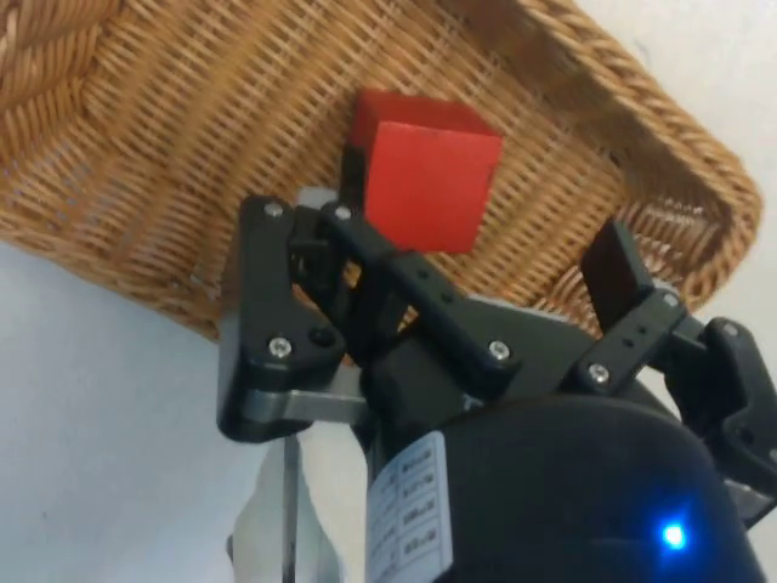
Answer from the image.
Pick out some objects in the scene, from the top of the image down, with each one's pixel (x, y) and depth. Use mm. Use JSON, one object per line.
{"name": "brown wicker basket", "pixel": [135, 134], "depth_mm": 306}
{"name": "red cube", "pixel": [426, 174], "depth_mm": 278}

